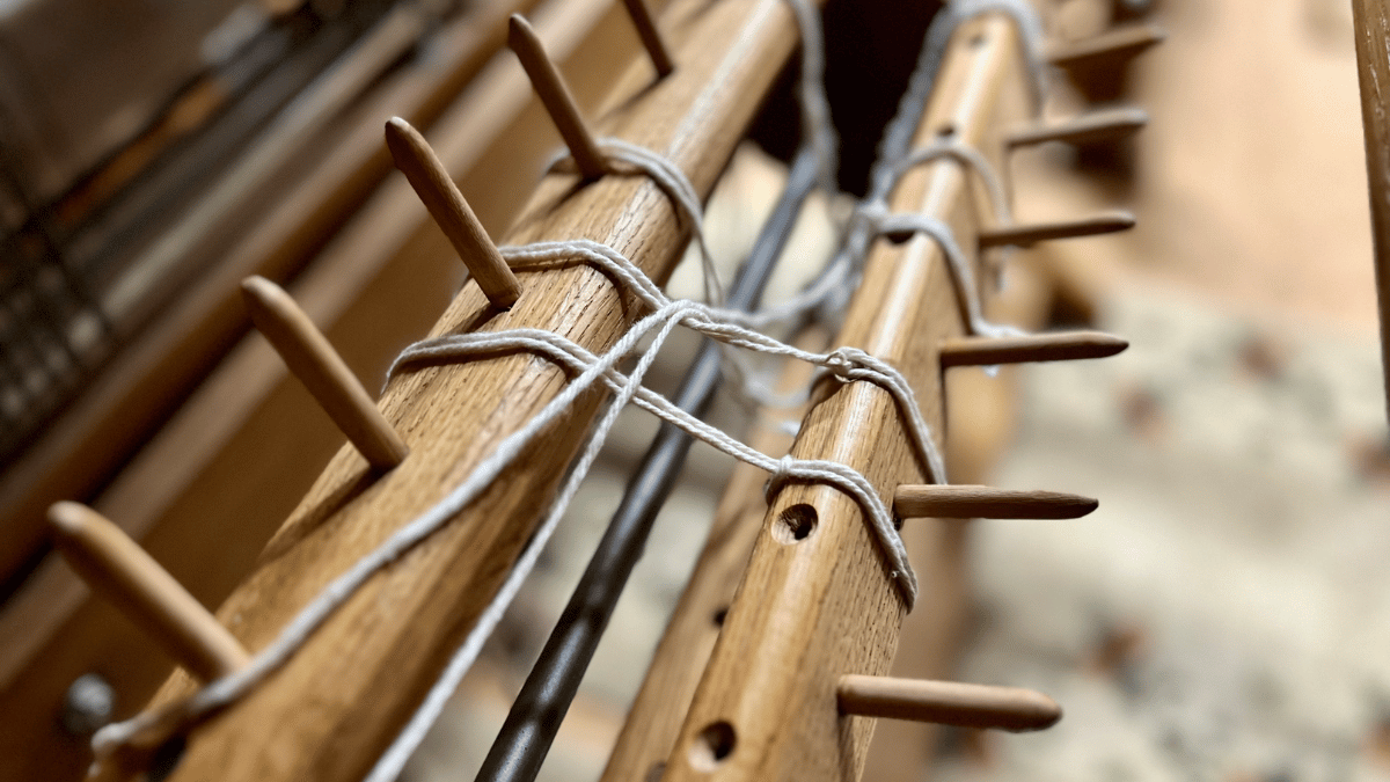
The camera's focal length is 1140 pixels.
Which object lies further away from the lens, the point at column 472, row 571 or the point at column 787, row 483? Return JSON.
Answer: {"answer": "point at column 787, row 483"}
depth from camera for the wooden peg at column 946, row 703
(Unit: m) Return JSON.
Answer: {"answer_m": 0.277}
Say the depth of the point at column 812, row 497. (Unit: m) Return JSON.
Answer: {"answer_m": 0.313}
distance from camera to the point at column 505, row 400? (Unit: m) Return JSON.
Answer: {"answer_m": 0.293}
